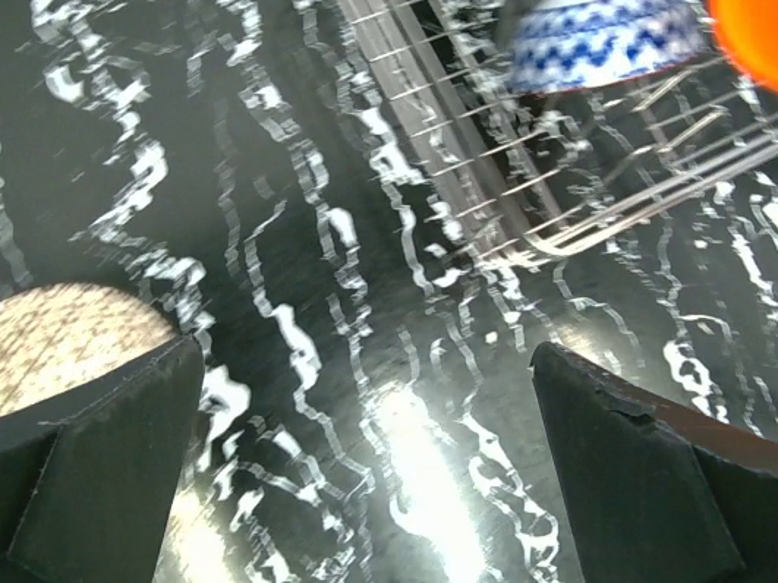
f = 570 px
Prompt: How far is the blue-and-white zigzag-patterned ceramic bowl at <611, 22> from the end of the gripper fingers? Answer in a sentence.
Response: It measures 260 mm.

Prompt: Find the distance between the dish rack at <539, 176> and the camera. Answer in a sentence.
Response: It's 412 mm away.

Prompt: left or right of the jaws: the dish rack
Tell me briefly.
Response: My answer: right.

